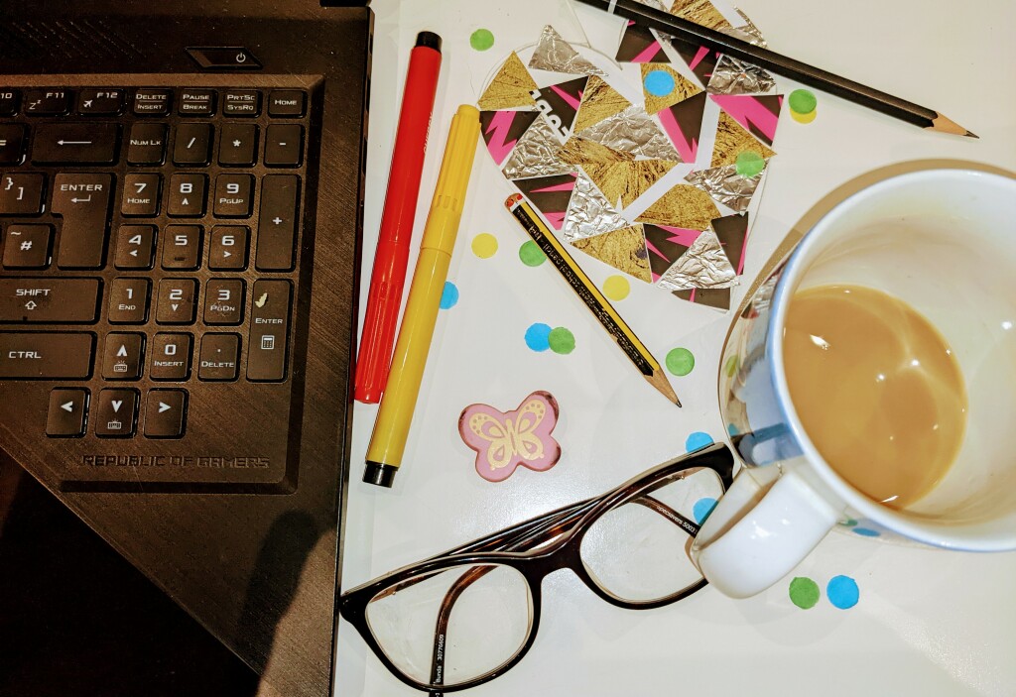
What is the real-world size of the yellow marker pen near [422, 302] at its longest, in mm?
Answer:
145 mm
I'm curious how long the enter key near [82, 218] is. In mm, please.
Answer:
32 mm
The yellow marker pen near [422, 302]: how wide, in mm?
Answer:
10 mm
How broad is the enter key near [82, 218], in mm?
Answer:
18 mm
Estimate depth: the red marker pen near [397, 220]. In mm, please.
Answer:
332 mm
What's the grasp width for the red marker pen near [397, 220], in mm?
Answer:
12 mm
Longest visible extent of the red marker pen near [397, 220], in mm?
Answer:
142 mm
